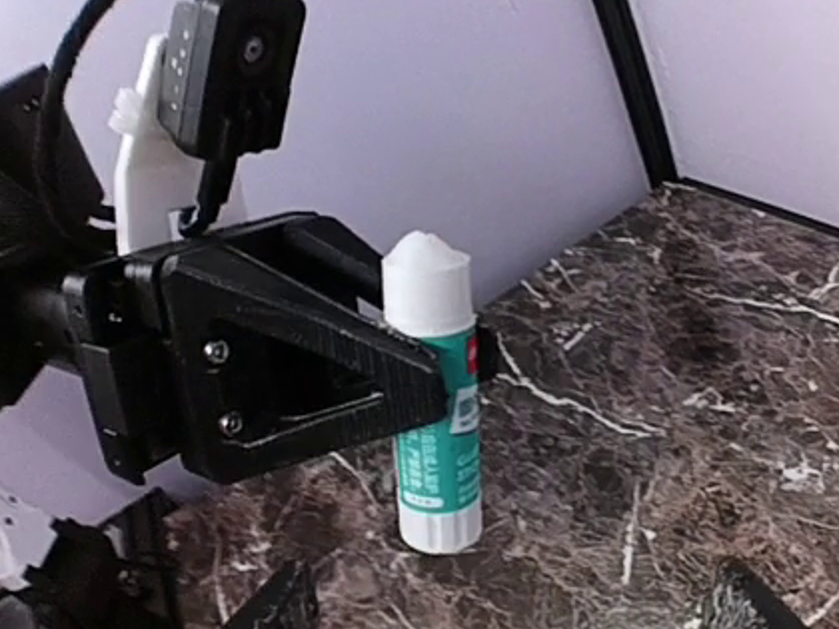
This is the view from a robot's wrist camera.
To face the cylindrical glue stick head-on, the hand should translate 2.1 cm to the left and 1.4 cm up.
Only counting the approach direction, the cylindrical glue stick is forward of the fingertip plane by 7.8 cm.
